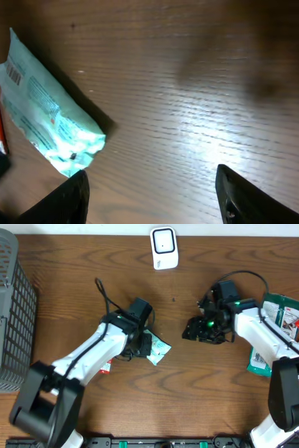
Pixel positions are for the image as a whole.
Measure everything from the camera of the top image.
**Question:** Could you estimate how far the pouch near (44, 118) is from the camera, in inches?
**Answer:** Around 7.0 in

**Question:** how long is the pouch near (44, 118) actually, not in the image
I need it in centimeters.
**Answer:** Around 12.5 cm

